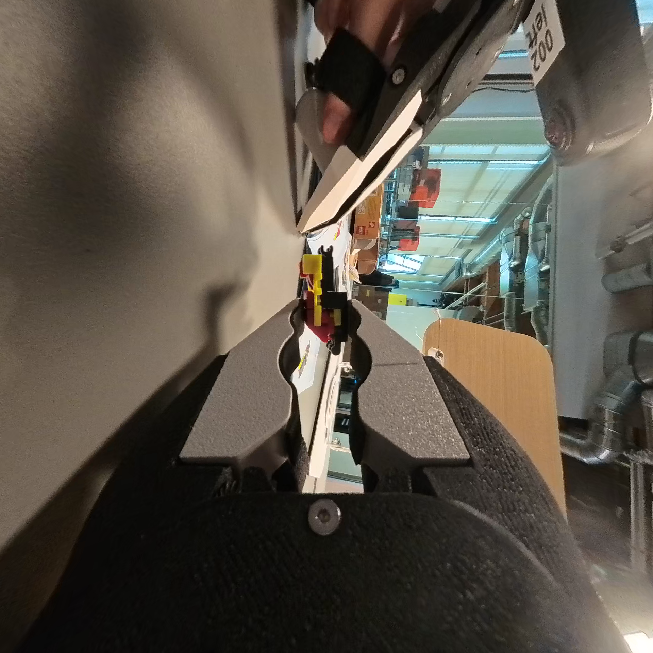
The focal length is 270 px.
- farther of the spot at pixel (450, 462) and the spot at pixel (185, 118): The spot at pixel (185, 118)
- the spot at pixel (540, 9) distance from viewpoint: 0.13 m
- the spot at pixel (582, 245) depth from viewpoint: 2.62 m
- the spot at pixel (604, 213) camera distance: 2.61 m
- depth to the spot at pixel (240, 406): 0.08 m
